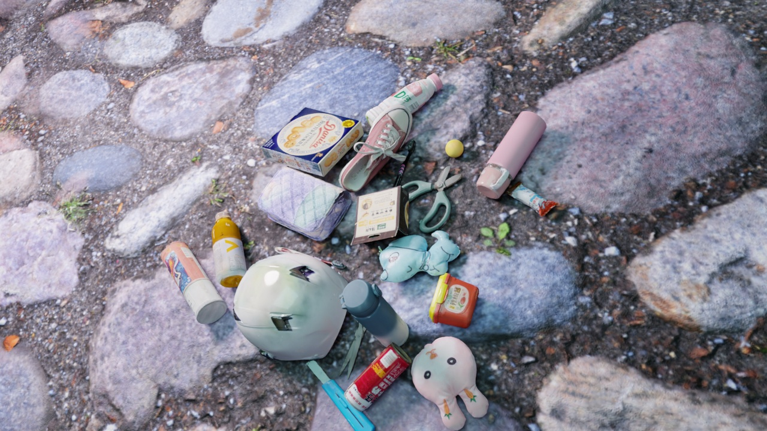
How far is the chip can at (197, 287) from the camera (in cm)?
126.7
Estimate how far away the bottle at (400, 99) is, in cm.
132.6
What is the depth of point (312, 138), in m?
1.314
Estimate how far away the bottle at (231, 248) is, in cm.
128.2
